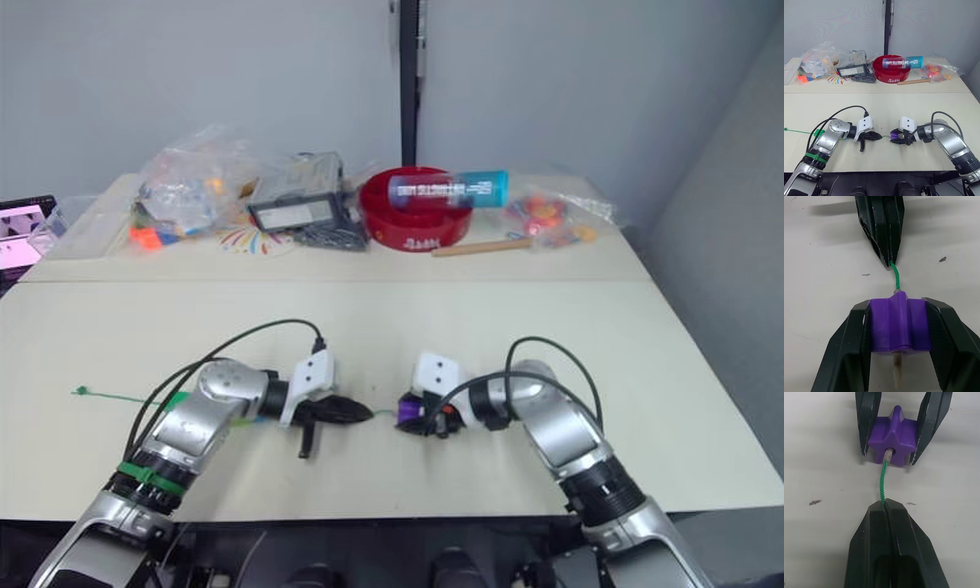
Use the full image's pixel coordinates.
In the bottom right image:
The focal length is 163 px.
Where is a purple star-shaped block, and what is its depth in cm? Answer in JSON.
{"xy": [892, 430], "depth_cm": 10.6}
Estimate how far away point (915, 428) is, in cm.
11.9
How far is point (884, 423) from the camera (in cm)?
12.2
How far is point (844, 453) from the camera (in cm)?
14.0
